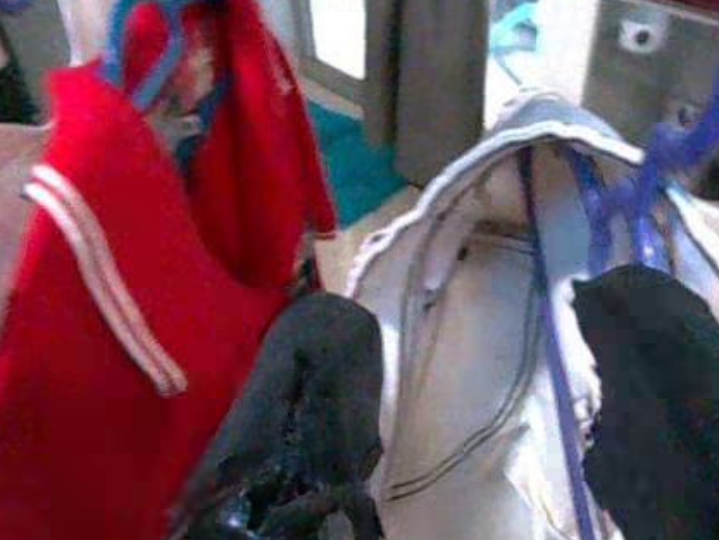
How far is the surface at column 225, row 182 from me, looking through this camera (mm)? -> 403 millimetres from the camera.
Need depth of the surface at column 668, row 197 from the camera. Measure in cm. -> I'd say 13.1 centimetres.
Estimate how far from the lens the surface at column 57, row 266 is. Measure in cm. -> Approximately 22.4 centimetres.
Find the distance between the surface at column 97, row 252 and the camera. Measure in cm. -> That's 23.5 centimetres.
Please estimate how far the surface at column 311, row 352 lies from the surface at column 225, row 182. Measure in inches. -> Just about 13.1 inches.
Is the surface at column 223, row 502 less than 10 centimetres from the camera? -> yes
